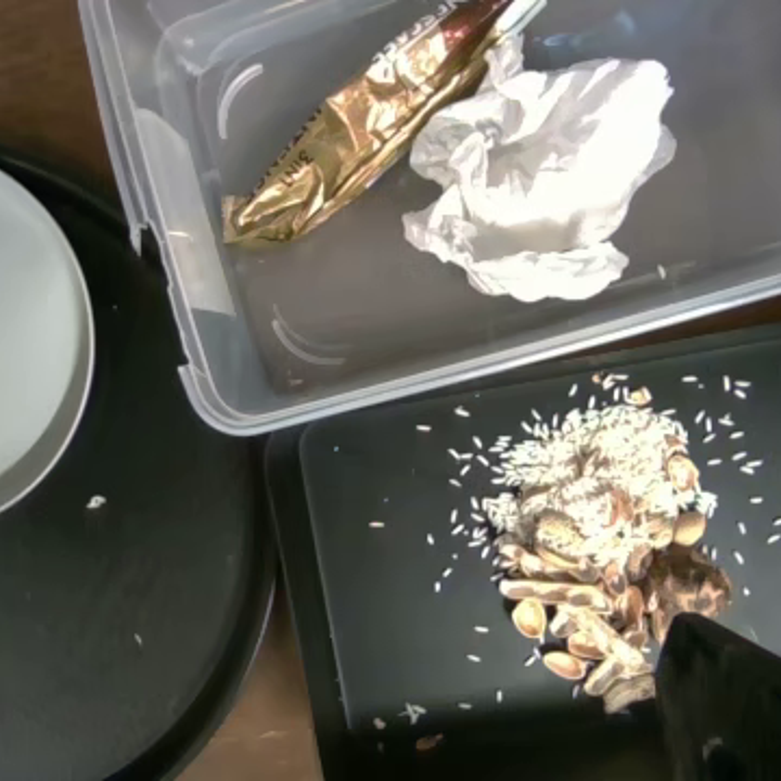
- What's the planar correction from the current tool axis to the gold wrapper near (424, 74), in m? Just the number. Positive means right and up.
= 0.043, 0.069
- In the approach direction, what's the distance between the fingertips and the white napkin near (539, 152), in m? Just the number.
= 0.217
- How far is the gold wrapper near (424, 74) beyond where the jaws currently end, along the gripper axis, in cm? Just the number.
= 26.0
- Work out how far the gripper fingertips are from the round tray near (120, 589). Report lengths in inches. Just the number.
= 11.2
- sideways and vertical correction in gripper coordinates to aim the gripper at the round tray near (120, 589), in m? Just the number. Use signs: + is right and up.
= -0.101, -0.167
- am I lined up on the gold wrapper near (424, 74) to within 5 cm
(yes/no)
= no
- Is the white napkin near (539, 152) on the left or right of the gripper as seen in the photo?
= right
